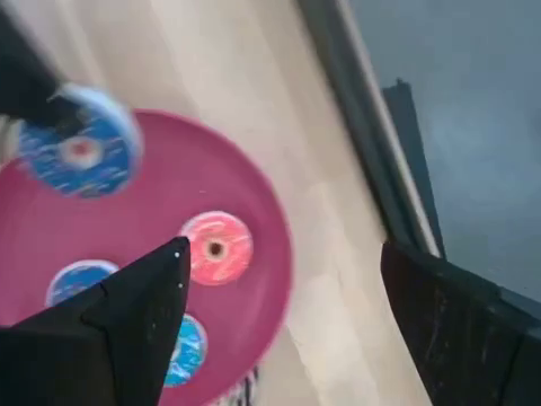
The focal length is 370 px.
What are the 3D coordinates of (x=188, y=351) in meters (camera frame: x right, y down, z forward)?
(-0.052, 0.095, 0.233)

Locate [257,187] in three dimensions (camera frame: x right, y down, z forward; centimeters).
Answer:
(-0.9, -1.0, 24.3)

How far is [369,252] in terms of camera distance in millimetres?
290

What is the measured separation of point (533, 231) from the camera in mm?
1388

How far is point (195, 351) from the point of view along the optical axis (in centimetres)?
23.5

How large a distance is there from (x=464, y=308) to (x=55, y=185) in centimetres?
17.4

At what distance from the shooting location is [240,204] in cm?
24.9

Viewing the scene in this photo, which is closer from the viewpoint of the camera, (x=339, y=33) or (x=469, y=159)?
(x=339, y=33)

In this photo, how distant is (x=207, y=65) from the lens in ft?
0.847

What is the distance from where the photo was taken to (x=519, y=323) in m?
0.064

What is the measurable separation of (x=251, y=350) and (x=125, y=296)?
0.626 feet

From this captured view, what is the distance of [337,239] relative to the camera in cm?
28.4

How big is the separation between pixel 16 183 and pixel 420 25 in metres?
1.371

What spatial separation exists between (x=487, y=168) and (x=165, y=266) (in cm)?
148.8

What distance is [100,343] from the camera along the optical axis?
0.195ft

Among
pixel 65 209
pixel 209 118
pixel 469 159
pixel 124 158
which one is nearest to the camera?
pixel 124 158

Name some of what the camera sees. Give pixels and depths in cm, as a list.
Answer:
- blue donut (78, 147): 16.2 cm

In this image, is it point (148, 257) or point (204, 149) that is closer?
point (148, 257)
